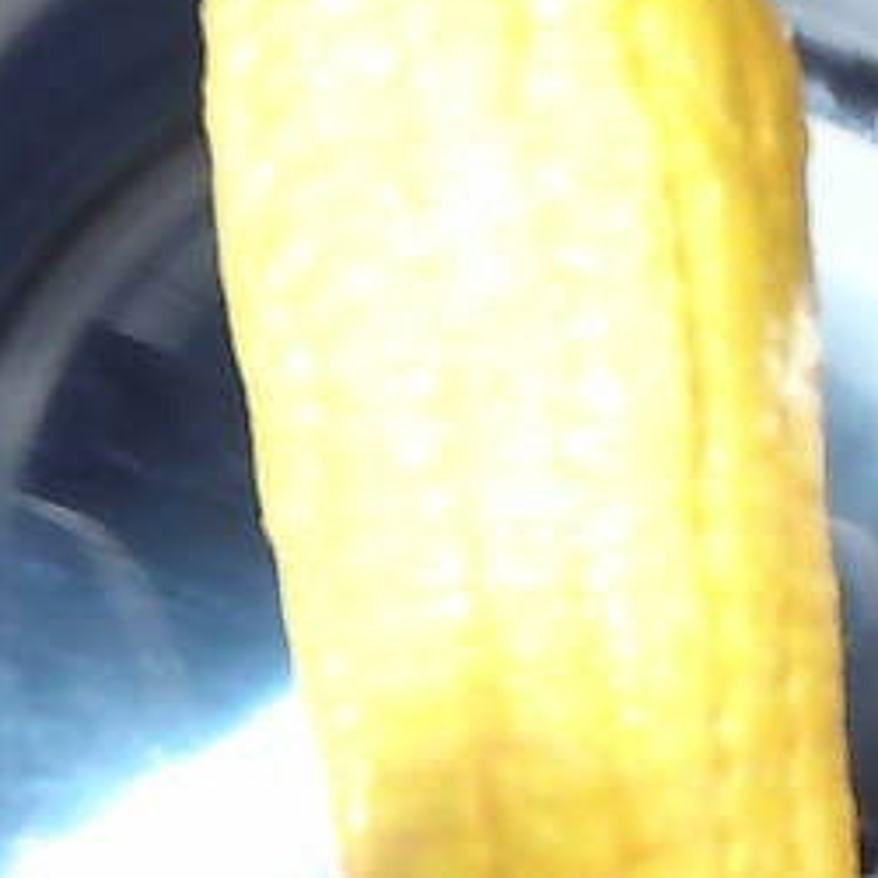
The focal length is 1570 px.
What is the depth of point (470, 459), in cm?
9.1
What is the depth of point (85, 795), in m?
0.177
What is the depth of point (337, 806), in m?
0.097
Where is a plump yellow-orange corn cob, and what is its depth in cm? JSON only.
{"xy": [505, 92], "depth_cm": 9.0}
